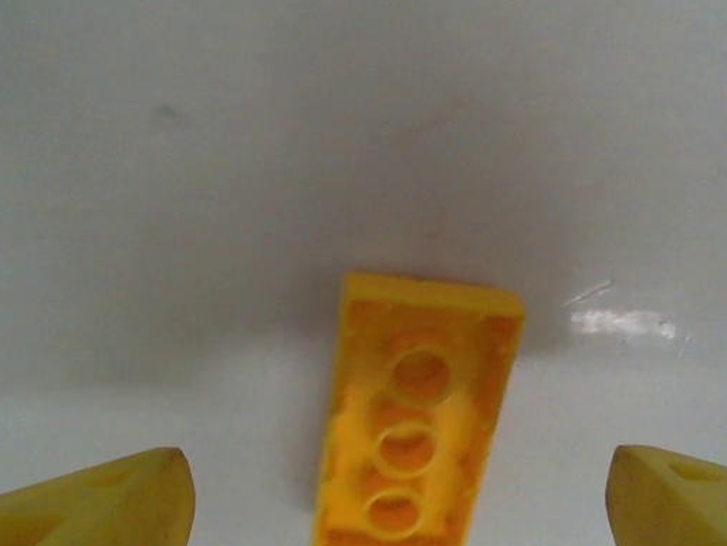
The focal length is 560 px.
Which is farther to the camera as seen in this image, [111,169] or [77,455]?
[77,455]

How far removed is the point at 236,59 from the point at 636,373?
99mm

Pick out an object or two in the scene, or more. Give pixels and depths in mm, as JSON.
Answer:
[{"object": "upside-down yellow-orange lego", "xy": [418, 448], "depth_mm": 107}]

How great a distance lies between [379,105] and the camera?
0.308ft

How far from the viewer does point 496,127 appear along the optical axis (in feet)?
0.313

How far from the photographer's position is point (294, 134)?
0.313ft

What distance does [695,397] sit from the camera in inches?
4.60

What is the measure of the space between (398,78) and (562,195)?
36 mm

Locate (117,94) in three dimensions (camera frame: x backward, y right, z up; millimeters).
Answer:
(-93, -40, 29)

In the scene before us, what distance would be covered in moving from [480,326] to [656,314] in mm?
41

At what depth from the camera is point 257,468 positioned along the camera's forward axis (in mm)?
121

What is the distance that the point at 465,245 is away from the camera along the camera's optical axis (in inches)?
4.06

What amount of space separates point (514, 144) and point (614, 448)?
0.238 feet

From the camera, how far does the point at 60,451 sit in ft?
0.388

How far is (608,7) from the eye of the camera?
0.089 meters

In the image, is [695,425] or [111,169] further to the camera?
[695,425]

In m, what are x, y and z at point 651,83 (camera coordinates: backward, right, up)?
(-0.093, 0.050, 0.033)
